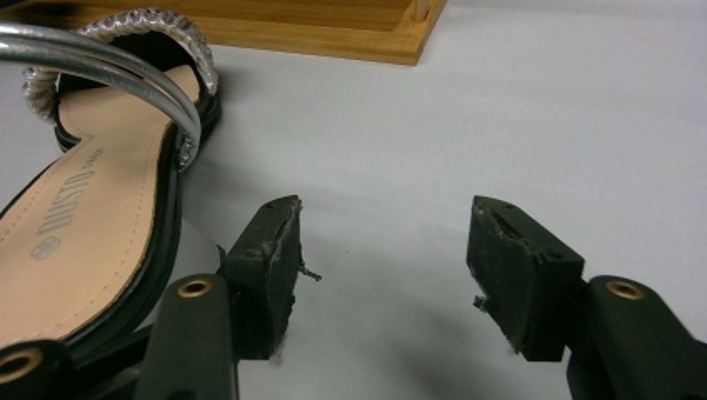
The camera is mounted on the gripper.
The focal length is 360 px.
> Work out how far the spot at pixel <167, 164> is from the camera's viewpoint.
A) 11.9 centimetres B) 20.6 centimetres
A)
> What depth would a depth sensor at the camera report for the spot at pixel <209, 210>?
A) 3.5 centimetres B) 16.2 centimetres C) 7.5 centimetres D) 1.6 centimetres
B)
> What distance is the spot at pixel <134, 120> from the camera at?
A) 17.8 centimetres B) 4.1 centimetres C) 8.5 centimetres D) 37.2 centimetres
A)
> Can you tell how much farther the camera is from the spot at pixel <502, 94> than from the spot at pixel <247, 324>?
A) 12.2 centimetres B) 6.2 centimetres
A)
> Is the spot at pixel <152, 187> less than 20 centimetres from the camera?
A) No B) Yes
B)
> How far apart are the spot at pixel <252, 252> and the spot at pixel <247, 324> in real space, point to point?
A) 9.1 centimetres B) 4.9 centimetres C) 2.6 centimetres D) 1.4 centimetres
D)
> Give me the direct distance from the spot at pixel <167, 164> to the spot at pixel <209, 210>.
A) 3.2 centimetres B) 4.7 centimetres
B)
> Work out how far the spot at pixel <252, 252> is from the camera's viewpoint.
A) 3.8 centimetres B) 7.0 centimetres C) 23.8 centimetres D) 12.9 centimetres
B)
